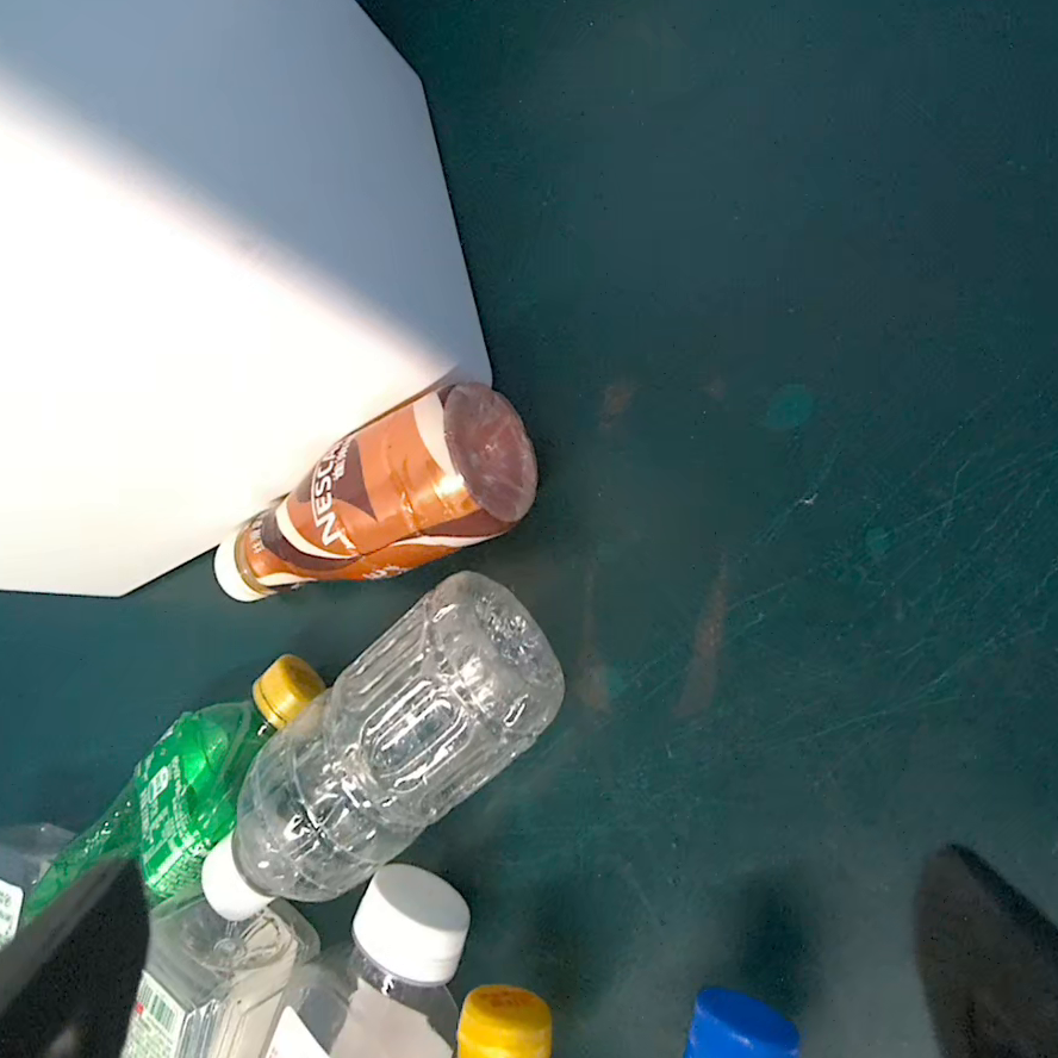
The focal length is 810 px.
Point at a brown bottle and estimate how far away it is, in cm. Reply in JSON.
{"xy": [423, 484], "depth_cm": 29.3}
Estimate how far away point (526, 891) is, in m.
0.301
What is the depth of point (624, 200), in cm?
35.0
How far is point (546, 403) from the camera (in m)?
0.346
